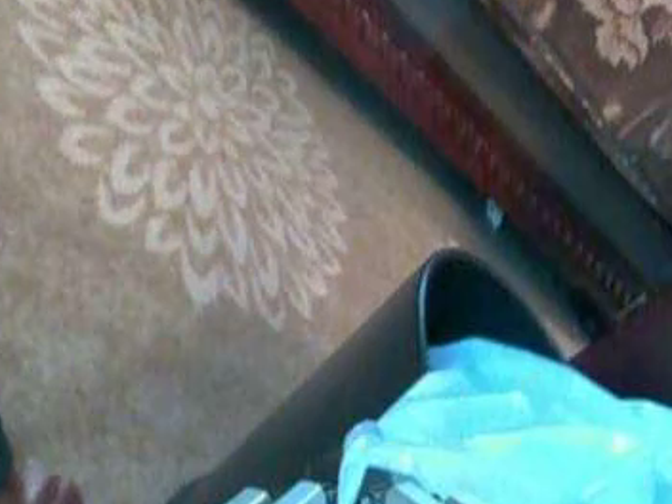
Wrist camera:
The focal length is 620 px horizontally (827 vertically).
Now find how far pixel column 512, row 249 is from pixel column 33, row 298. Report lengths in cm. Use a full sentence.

Taking depth into account, pixel column 33, row 298 and pixel column 512, row 249 are 101.8 centimetres apart.

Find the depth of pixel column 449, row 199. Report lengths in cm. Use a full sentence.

In this image, the depth of pixel column 449, row 199 is roughly 114.3 centimetres.

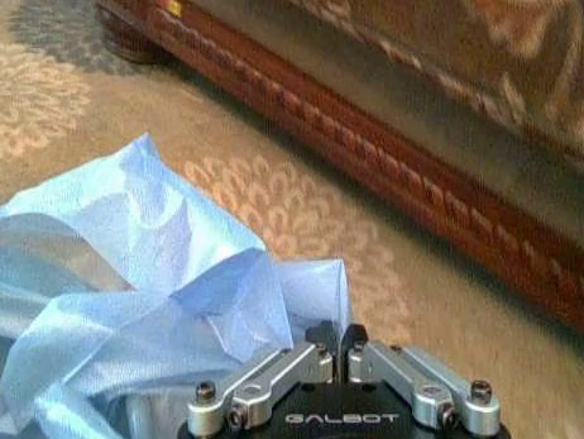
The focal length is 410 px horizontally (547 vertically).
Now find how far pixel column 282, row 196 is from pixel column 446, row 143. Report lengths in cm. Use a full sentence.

Taking depth into account, pixel column 446, row 143 and pixel column 282, row 196 are 28.9 centimetres apart.

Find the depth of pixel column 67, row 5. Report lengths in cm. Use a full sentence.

In this image, the depth of pixel column 67, row 5 is roughly 101.9 centimetres.

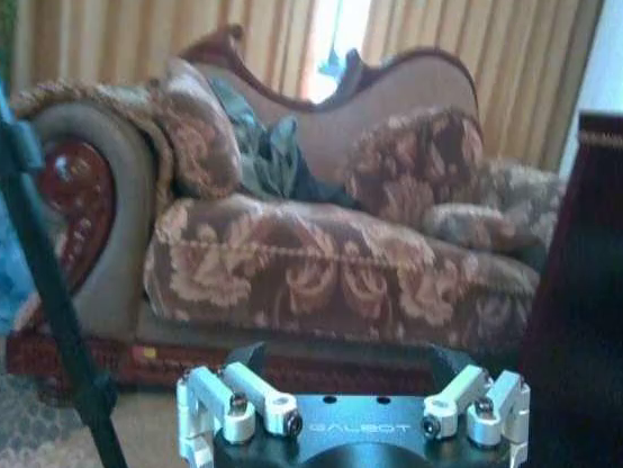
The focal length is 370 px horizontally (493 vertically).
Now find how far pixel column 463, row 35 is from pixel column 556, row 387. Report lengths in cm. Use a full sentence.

Taking depth into account, pixel column 556, row 387 and pixel column 463, row 35 are 234.9 centimetres apart.

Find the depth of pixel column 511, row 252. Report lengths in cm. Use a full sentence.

In this image, the depth of pixel column 511, row 252 is roughly 131.9 centimetres.

